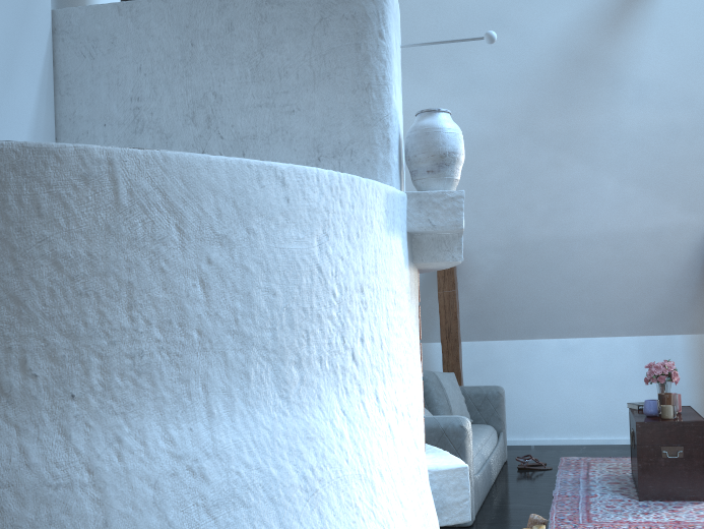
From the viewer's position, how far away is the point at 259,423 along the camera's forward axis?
85.1 inches

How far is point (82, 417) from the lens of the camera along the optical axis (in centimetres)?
196

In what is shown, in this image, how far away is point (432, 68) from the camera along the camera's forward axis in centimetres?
661

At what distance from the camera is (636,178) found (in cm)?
686

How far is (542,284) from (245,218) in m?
5.74

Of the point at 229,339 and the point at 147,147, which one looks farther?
the point at 147,147

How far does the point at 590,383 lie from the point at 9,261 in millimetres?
6666

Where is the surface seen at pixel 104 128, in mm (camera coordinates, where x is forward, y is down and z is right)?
(3175, -465, -851)

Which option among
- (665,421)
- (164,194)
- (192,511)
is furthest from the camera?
(665,421)

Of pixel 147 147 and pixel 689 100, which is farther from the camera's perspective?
pixel 689 100

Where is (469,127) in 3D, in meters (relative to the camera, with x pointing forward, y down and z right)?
(6.84, -1.03, 0.89)

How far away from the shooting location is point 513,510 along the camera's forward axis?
5350 millimetres

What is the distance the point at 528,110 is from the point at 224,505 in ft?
17.1

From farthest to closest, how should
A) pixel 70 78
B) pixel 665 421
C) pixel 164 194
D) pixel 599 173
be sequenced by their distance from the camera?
pixel 599 173 > pixel 665 421 > pixel 70 78 > pixel 164 194

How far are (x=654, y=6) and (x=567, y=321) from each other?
2.87 metres

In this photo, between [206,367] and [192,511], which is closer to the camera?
[192,511]

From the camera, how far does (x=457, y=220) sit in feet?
9.61

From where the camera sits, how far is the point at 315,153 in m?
2.99

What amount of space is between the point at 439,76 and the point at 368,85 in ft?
12.5

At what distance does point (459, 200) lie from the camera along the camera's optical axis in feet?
9.62

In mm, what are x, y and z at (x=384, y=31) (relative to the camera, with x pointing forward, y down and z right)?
(2975, -759, 108)

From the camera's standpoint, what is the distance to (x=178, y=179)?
212cm

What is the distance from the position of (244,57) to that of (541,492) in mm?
3879
